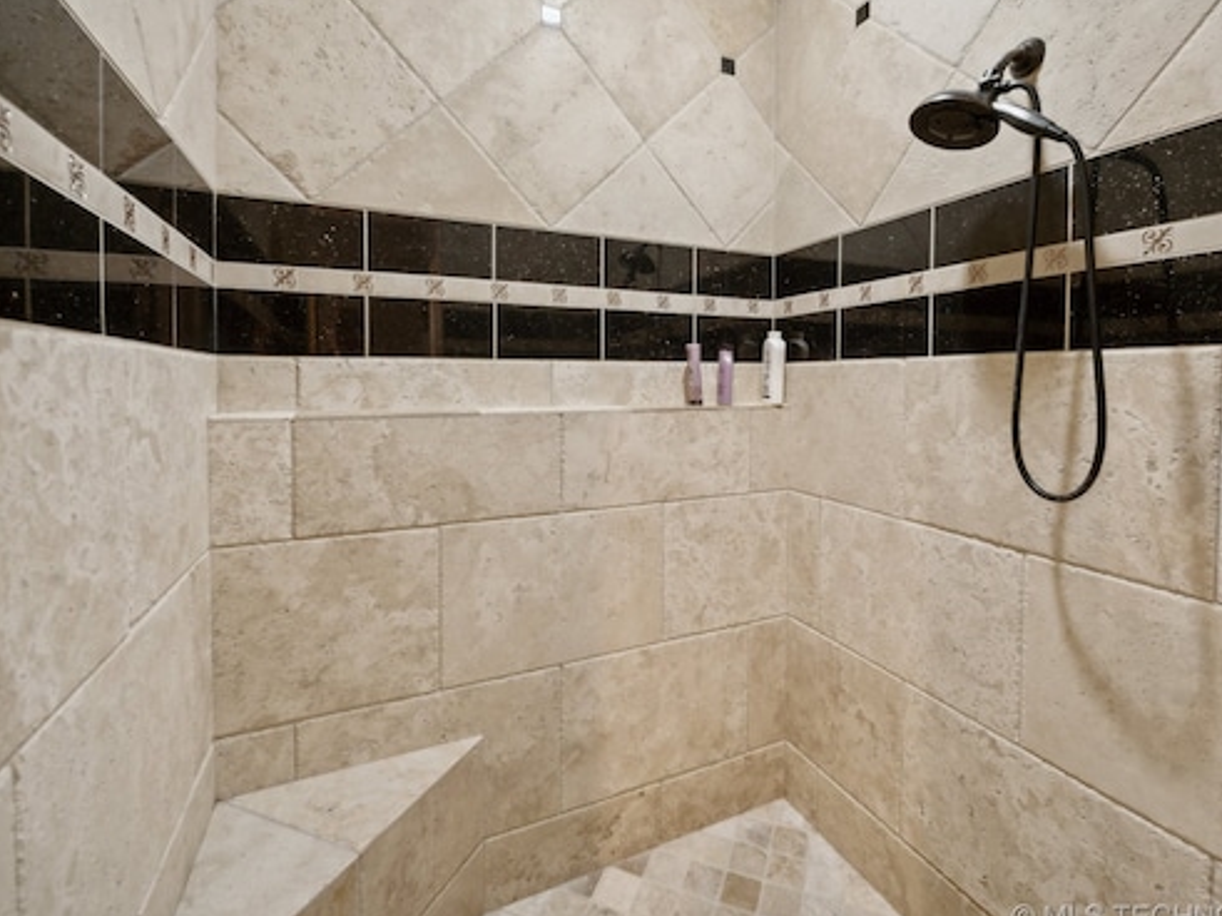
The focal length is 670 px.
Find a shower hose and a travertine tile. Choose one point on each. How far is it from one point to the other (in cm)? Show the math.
Shower hose: pixel (1093, 322), depth ≈ 93.9 cm
Travertine tile: pixel (1058, 421), depth ≈ 102.3 cm
Offset in the image plane ≈ 14.1 cm
Depth offset = 102.3 - 93.9 = 8.4 cm
Total distance = sqrt(offset in the image plane^2 + depth offset^2) = sqrt(14.1^2 + 8.4^2) = 16.4 cm
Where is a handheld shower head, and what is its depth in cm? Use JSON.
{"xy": [976, 120], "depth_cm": 102.8}
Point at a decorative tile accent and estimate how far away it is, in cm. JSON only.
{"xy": [1190, 299], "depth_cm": 88.3}
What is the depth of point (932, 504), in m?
1.22
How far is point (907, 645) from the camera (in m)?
1.26
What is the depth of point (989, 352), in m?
1.13
